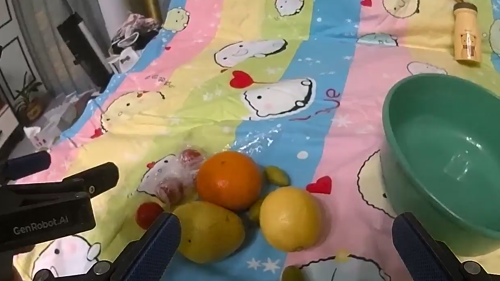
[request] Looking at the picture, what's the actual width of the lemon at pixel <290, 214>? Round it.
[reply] I'd put it at 5cm.
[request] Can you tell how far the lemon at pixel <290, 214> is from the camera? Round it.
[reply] It's roughly 20cm from the lens.
